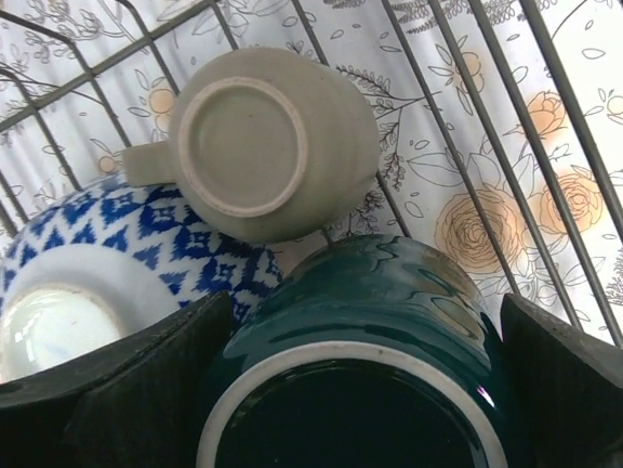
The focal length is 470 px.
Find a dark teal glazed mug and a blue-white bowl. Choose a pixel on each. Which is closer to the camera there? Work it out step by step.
Dark teal glazed mug: at (358, 406), depth ≈ 10.1 cm
Blue-white bowl: at (116, 256), depth ≈ 15.2 cm
Depths: 10.1 < 15.2
Answer: dark teal glazed mug
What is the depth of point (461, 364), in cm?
9.9
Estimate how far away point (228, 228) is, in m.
0.145
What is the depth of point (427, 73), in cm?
19.6
